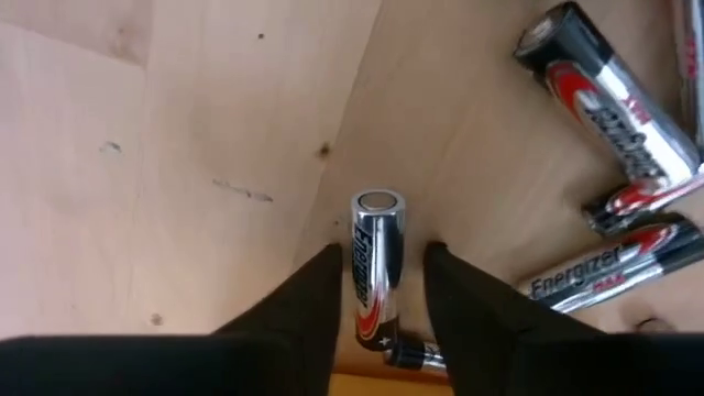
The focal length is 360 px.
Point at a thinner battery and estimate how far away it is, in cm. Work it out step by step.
Position in the image: (661, 248)
Opposite edges: (604, 246), (624, 291)
Size in pixels = √((624 - 604)² + (291 - 246)²) = 49 px
Actual size ≈ 1.2 cm
Distance = focal length · actual size / size in pixels = 360 · 1.2 / 49 = 8.8 cm
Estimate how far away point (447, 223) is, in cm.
9.3
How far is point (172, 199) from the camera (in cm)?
8.9
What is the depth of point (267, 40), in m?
0.072
